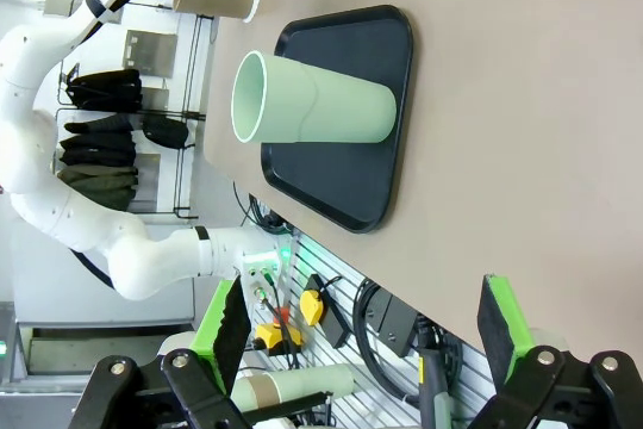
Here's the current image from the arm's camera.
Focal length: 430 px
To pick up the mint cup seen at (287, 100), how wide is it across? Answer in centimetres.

About 7 centimetres.

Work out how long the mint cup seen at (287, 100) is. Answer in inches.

About 7 inches.

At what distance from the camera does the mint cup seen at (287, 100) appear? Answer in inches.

About 15 inches.

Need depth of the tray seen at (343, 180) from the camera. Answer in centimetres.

About 54 centimetres.

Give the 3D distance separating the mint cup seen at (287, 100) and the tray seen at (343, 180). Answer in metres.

About 0.19 metres.

